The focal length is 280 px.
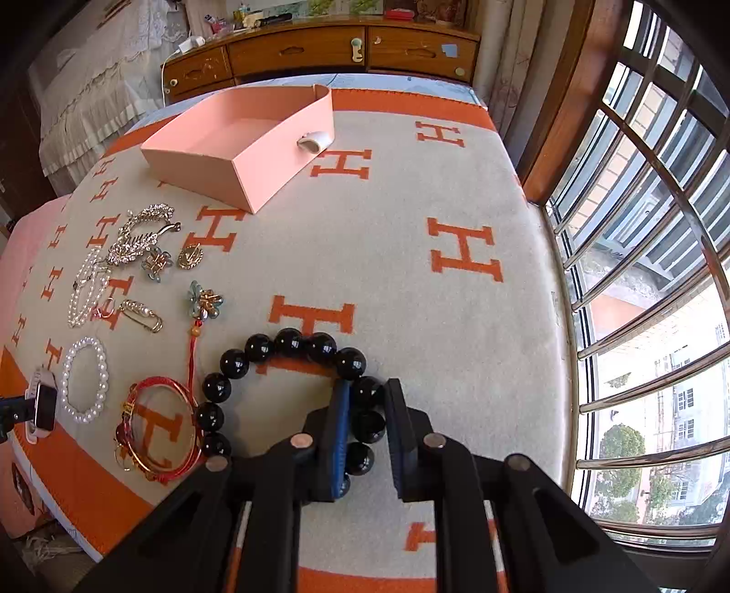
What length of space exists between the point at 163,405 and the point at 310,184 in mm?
179

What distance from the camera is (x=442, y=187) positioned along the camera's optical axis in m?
0.189

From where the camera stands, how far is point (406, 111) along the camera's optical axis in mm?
246

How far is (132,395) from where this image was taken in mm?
119

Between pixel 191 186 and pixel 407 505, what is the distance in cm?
27.0

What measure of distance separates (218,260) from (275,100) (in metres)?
0.188

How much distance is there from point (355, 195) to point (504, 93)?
841 mm

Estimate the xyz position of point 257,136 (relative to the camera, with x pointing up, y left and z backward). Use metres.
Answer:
(0.180, 0.111, -0.225)

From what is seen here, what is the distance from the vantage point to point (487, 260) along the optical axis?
0.527 feet

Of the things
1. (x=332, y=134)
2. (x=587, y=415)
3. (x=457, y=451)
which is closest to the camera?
(x=457, y=451)

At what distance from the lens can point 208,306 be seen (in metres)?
0.141

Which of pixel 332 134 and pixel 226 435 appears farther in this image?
pixel 332 134

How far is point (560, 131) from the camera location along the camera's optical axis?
1.485 feet

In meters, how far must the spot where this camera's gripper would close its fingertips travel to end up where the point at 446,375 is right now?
0.039

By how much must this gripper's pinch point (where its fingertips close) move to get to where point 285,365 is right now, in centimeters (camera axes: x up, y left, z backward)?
(1.1, 4.1, -0.4)

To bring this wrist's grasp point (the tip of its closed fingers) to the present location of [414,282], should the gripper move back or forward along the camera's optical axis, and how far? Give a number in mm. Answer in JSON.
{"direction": "forward", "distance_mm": 24}

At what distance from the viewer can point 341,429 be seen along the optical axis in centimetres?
8.4

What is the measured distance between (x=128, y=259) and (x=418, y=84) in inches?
16.44

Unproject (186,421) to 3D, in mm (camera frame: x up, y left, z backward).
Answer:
(-57, 96, -119)

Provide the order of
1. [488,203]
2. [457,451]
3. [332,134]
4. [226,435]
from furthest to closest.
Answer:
[332,134] > [488,203] > [226,435] > [457,451]

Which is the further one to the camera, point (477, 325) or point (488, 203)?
point (488, 203)

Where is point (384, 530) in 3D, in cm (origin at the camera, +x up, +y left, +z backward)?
(-9.9, -0.9, -10.0)

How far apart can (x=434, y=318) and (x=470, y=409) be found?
0.051m

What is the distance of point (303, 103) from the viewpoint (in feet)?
0.678

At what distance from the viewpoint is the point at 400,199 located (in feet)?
0.596

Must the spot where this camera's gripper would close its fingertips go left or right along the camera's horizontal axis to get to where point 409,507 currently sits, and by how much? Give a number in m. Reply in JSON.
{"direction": "right", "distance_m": 0.019}

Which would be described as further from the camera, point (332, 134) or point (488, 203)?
point (332, 134)
